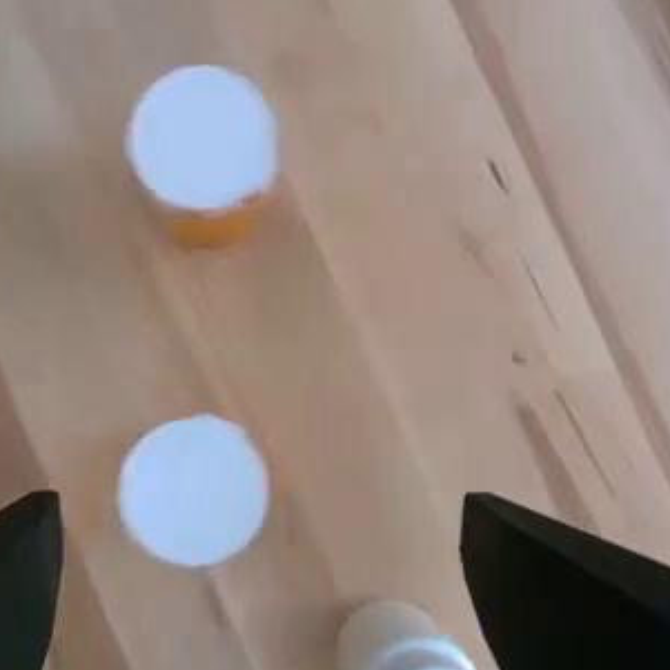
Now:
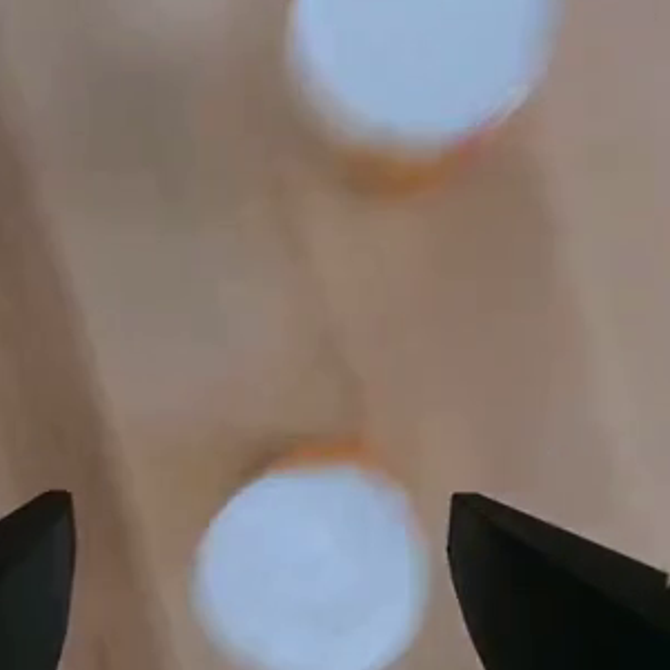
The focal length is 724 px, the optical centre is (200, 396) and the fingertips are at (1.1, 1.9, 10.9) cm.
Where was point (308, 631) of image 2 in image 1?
[195, 519]
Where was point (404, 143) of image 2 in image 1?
[214, 212]
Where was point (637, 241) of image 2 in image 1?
[372, 259]
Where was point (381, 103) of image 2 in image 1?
[193, 186]
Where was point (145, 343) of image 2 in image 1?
[54, 380]
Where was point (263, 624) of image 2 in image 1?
[163, 525]
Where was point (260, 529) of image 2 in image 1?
[156, 461]
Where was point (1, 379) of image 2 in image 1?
out of view
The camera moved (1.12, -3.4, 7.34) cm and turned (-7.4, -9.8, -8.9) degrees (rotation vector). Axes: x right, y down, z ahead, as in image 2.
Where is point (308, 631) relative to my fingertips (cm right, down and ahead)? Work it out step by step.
Same point in image 1: (195, 519)
Lens distortion: small
Corrected for the turn = (195, 519) rotated by (7.4, 9.8, 8.9) degrees = (307, 433)
Parallax in y = 433 - 631 = -198 px
Pixels from centre = 433 - 396 = 37 px
Depth = (focal length · move down - pixels from centre · move ahead) / parallax = (724 · (-3.4) - 37 · 7.34) / (-198) = (-2461.6 - 271.58) / (-198) = -2733.18 / (-198) = 13.8 cm
Right of the camera = (x - centre x) · depth / focal length = (308 - 200) · 13.8 / 724 = 2.1 cm
Down from the camera = (y - centre y) · depth / focal length = (631 - 396) · 13.8 / 724 = 4.5 cm
Offset = (right, down, depth) - fingertips = (2.1, 4.5, 13.8) - (1.1, 1.9, 10.9) = (1.0, 2.6, 2.9) cm
Between the fingers? no
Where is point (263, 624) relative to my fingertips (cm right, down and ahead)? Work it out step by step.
Same point in image 1: (163, 525)
Lens distortion: small
Corrected for the turn = (163, 525) rotated by (7.4, 9.8, 8.9) degrees = (274, 433)
Parallax in y = 433 - 624 = -191 px
Pixels from centre = 433 - 396 = 37 px
Depth = (focal length · move down - pixels from centre · move ahead) / parallax = (724 · (-3.4) - 37 · 7.34) / (-191) = (-2461.6 - 271.58) / (-191) = -2733.18 / (-191) = 14.3 cm
Right of the camera = (x - centre x) · depth / focal length = (263 - 200) · 14.3 / 724 = 1.2 cm
Down from the camera = (y - centre y) · depth / focal length = (624 - 396) · 14.3 / 724 = 4.5 cm
Offset = (right, down, depth) - fingertips = (1.2, 4.5, 14.3) - (1.1, 1.9, 10.9) = (0.1, 2.6, 3.4) cm
Between the fingers? no
